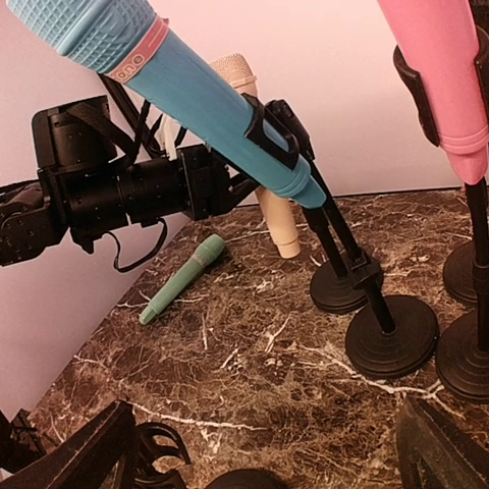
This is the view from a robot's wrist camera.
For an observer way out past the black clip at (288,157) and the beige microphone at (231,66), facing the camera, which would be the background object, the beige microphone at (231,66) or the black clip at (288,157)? the black clip
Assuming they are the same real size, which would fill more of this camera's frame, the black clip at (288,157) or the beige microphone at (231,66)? the black clip
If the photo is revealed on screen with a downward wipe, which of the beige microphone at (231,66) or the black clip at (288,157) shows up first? the beige microphone
